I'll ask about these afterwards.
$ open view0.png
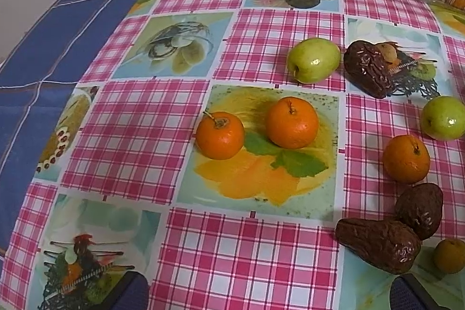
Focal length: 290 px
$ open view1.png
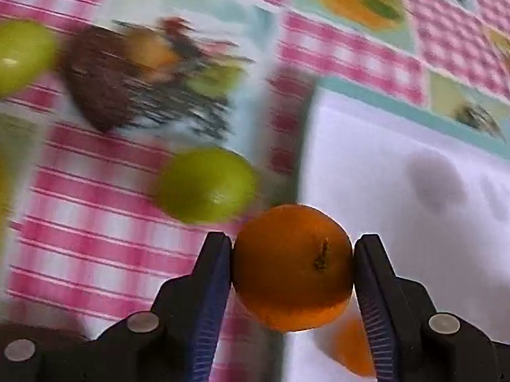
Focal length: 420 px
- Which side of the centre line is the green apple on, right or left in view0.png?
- right
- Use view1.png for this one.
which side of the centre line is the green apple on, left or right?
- left
